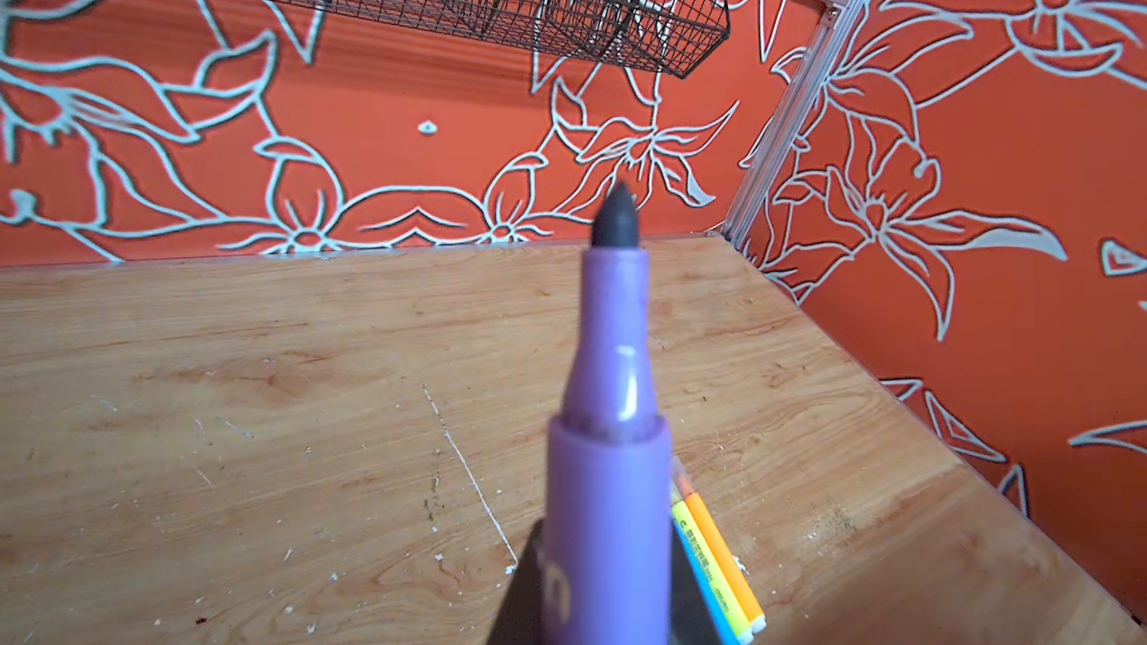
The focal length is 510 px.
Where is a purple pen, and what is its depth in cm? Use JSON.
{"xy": [607, 487], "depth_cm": 5.5}
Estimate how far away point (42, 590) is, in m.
0.28
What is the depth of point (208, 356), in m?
0.42
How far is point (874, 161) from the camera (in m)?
0.75
